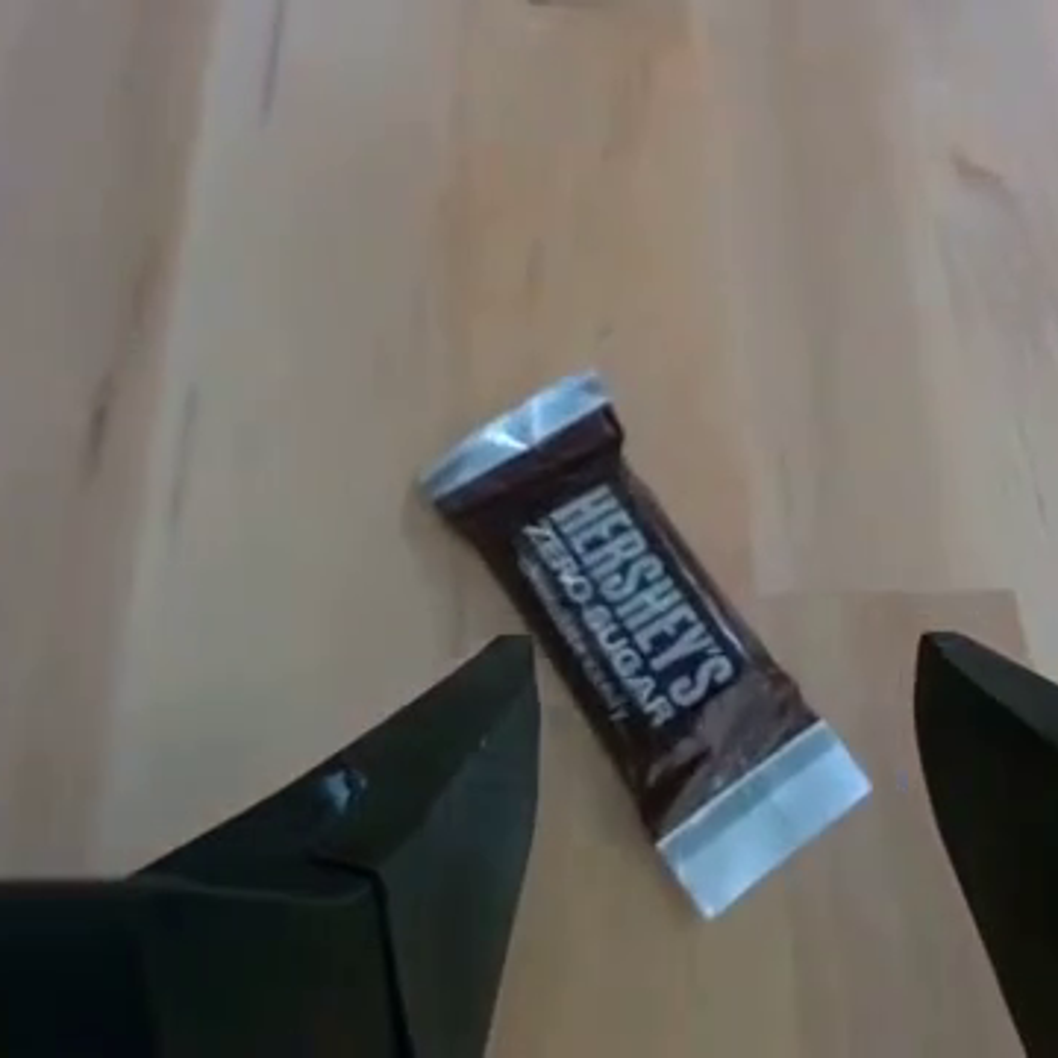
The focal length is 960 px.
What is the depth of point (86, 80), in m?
0.167
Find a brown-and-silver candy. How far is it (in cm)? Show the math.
Position in the image: (642, 639)
Opposite edges: (494, 418), (790, 856)
Span in pixels = sqrt((790 - 494)^2 + (856 - 418)^2) = 529 px
Physical span: about 7.7 cm
Depth = focal length * physical span / span in pixels = 960 * 7.7 / 529 = 14.0 cm
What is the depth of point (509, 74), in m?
0.182
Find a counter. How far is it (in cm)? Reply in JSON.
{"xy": [83, 354], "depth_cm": 14.7}
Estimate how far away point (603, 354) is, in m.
0.162
